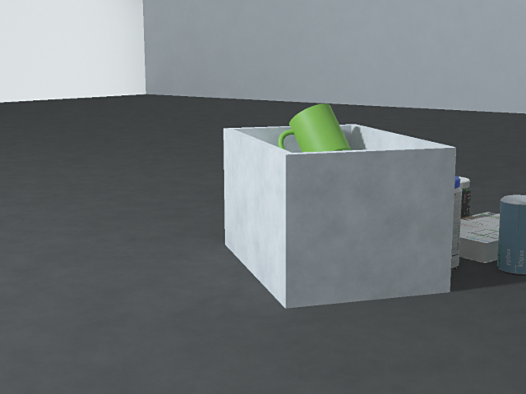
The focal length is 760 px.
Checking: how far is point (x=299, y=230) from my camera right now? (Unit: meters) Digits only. 1.06
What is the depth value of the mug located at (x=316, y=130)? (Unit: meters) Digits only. 1.34
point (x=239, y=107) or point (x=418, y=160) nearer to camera point (x=418, y=160)
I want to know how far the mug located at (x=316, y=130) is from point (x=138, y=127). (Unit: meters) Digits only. 2.45
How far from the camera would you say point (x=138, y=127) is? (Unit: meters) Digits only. 3.68
